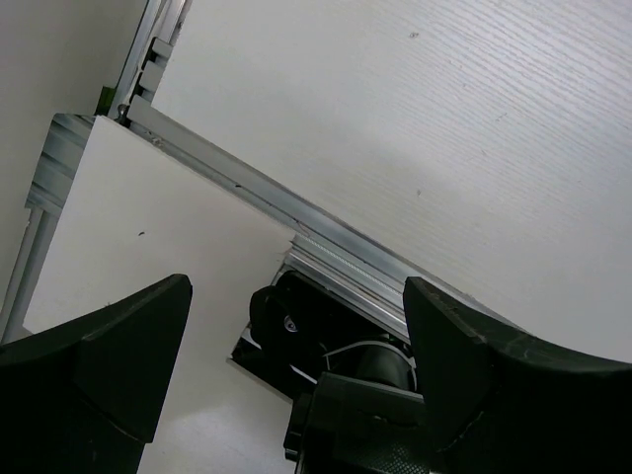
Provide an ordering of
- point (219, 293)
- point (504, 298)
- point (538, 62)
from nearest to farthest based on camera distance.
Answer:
point (538, 62), point (504, 298), point (219, 293)

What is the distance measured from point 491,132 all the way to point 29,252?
0.40 meters

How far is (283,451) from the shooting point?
0.34m

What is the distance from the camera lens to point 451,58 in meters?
0.25

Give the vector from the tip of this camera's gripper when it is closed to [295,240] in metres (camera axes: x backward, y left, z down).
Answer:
(-0.154, 0.005, -0.017)

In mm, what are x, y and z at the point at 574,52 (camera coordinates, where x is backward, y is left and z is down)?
(-236, -164, -116)

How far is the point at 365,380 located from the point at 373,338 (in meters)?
0.07

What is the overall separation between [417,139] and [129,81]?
0.26m

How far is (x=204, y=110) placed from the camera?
296mm

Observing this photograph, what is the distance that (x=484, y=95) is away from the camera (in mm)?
252

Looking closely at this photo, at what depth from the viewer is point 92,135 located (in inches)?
12.31

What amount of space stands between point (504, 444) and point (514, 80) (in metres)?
0.24

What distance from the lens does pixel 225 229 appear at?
306mm

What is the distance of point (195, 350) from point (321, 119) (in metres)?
0.22

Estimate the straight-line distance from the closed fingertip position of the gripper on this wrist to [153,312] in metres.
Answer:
0.05

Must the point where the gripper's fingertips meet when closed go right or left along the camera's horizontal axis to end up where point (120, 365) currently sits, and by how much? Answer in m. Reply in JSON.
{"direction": "left", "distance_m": 0.042}

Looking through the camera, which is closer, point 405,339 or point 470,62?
point 470,62

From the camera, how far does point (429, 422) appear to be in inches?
4.63

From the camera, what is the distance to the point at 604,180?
0.25 metres

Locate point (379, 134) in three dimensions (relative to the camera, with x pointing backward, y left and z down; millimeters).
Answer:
(-272, -50, -74)

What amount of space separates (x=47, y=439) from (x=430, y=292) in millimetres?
103

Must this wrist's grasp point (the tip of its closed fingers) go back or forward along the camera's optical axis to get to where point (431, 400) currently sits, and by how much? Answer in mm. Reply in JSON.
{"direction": "back", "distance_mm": 33}

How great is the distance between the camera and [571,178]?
0.825 feet

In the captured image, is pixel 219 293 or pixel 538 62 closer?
pixel 538 62

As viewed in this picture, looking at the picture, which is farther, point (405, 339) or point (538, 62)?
point (405, 339)

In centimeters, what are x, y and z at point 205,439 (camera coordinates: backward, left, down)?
(-35.7, 9.5, 18.5)

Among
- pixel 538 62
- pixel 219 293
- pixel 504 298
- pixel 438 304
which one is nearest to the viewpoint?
pixel 438 304
